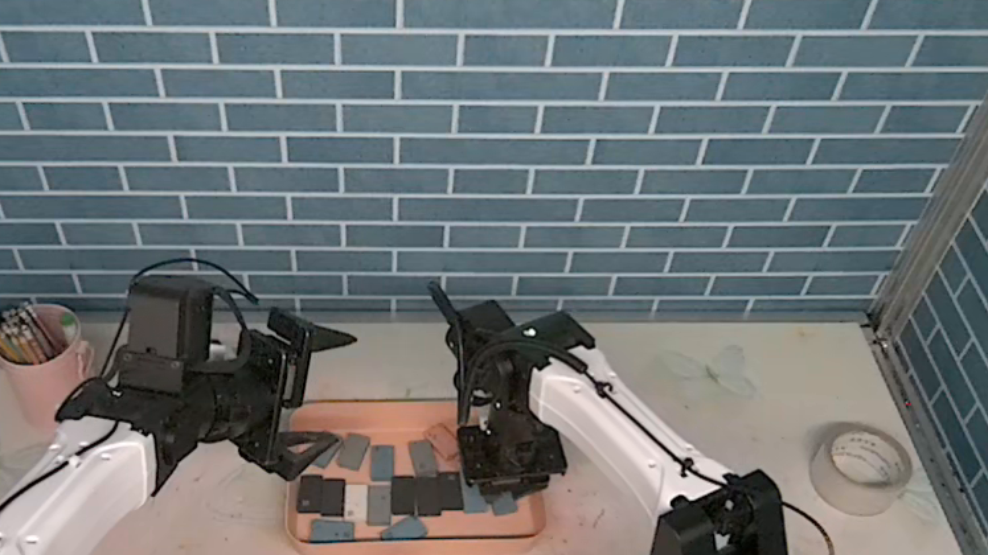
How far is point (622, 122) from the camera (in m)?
1.055
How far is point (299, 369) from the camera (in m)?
0.802
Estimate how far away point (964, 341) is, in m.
1.126
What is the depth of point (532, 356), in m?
0.801
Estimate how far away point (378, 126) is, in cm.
105.4
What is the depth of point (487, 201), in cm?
112.8
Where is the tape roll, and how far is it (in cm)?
(860, 471), 109.6 cm
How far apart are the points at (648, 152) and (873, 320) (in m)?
0.426
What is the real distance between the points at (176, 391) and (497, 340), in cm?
27.2
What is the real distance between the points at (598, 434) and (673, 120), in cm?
47.3
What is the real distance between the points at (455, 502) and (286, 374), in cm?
32.8
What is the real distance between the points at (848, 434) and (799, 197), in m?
0.282
